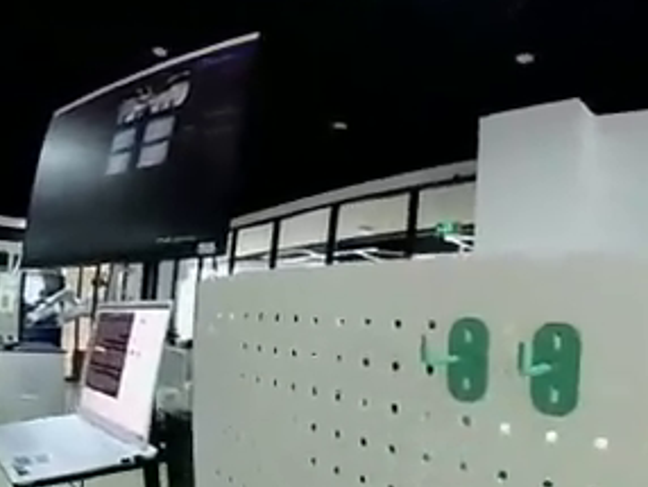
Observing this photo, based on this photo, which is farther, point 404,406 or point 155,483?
point 155,483

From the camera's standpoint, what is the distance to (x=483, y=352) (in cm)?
23.3

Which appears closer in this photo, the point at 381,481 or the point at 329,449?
the point at 381,481

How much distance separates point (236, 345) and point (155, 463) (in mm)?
411

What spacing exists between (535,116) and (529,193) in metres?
0.546

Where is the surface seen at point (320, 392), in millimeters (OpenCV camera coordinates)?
(-4, 104, 328)

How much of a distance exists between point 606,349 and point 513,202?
111.28 inches

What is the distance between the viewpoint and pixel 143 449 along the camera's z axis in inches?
27.12

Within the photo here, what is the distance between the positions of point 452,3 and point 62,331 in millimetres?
4613

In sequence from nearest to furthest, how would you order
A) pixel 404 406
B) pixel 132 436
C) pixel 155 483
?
pixel 404 406, pixel 132 436, pixel 155 483

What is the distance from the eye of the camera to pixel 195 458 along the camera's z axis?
0.477 m

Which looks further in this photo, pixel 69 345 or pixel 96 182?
pixel 69 345

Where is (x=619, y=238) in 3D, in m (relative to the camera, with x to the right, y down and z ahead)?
(1.620, -0.078, 2.310)

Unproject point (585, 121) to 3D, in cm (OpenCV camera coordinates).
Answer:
(155.2, -82.6, 259.8)

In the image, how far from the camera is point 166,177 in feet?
2.381

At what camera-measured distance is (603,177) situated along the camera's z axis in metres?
2.460

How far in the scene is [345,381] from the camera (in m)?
0.309

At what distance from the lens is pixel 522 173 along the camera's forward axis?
9.163 feet

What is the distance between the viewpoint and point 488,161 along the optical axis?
2.995 meters

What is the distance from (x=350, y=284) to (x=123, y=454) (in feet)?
1.884

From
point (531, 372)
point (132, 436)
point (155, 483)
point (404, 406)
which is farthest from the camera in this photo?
point (155, 483)

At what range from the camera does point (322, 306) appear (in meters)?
0.339

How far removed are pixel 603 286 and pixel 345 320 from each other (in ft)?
0.567
